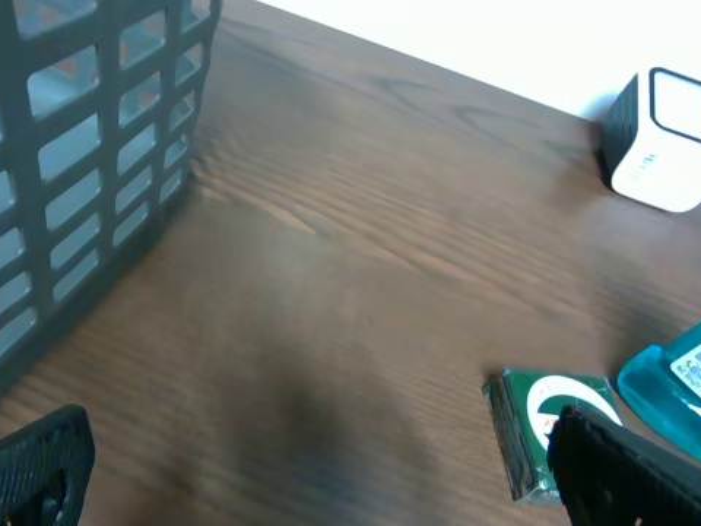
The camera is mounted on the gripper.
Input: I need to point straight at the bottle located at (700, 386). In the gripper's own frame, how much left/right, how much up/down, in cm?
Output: right 20.4 centimetres, down 9.7 centimetres
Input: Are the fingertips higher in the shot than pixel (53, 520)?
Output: yes
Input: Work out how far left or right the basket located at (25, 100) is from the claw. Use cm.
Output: left 7.3 centimetres
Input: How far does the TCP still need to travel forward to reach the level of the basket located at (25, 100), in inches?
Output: 2.1 inches
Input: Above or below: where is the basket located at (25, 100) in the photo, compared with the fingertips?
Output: above
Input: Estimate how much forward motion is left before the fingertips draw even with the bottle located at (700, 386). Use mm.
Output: 127 millimetres
